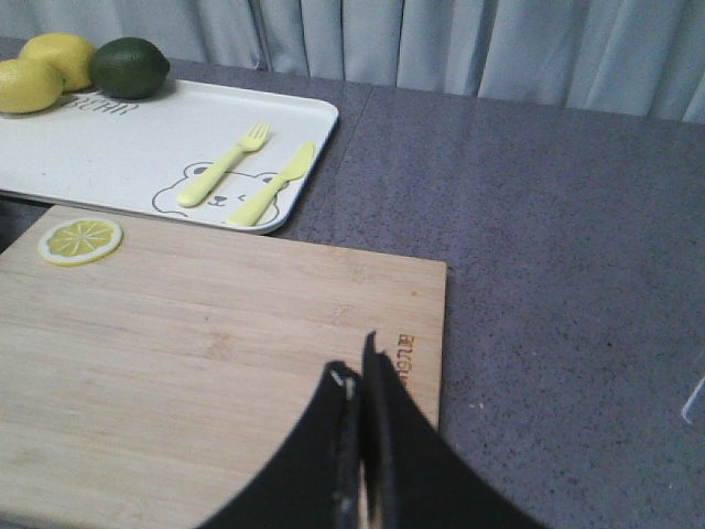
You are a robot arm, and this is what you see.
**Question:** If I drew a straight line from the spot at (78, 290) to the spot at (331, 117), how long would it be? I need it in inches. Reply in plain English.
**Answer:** The distance of the spot at (78, 290) from the spot at (331, 117) is about 14.1 in.

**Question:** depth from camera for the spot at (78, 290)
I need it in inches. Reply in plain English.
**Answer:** Relative to the camera, the spot at (78, 290) sits at a depth of 15.1 in.

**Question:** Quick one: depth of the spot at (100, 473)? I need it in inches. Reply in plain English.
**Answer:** The z-distance from the camera to the spot at (100, 473) is 11.1 in.

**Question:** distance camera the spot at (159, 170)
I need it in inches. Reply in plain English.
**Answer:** The distance between the lens and the spot at (159, 170) is 21.1 in.

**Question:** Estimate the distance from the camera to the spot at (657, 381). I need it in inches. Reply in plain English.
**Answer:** The camera sees the spot at (657, 381) at a depth of 14.3 in.

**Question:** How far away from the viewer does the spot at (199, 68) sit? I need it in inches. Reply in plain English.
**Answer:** The spot at (199, 68) is at a depth of 29.9 in.

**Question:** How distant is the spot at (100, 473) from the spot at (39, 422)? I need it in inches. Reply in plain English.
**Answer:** Measured in 3D, the distance from the spot at (39, 422) to the spot at (100, 473) is 2.1 in.

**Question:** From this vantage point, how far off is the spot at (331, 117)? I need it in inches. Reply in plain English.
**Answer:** Seen from the camera, the spot at (331, 117) lies at a depth of 25.1 in.

